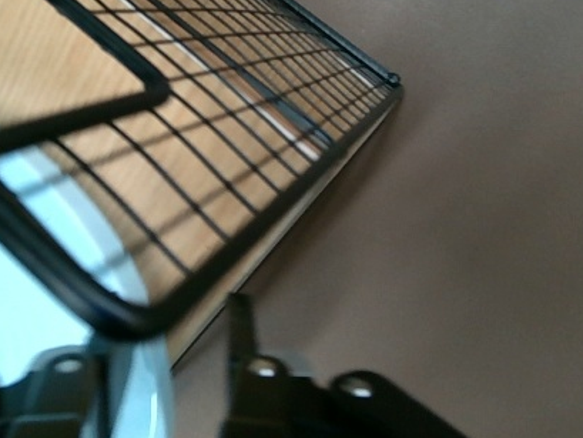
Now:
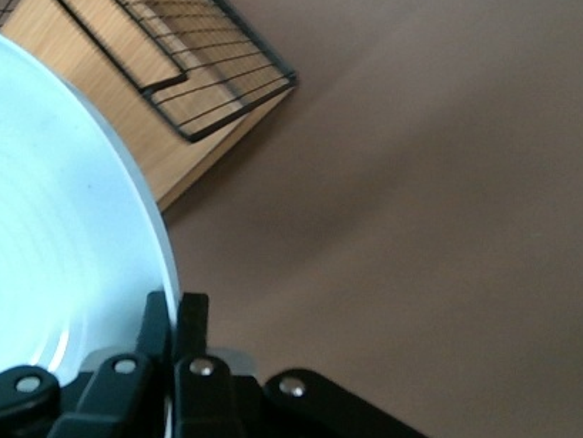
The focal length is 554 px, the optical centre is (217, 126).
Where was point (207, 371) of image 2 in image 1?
on the gripper
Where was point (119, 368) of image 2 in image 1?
on the gripper
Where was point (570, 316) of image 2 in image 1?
out of view
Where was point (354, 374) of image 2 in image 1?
out of view
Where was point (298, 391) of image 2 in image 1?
on the gripper
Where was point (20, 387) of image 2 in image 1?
on the gripper
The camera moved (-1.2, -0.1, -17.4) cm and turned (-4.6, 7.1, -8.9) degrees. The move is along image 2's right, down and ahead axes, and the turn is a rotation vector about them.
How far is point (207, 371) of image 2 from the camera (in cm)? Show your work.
Match in image 1: it moves with the camera, so can't triangulate
Depth by eye ≈ 11.6 cm
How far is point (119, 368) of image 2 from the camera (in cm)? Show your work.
Match in image 1: it moves with the camera, so can't triangulate
Depth by eye ≈ 11.7 cm
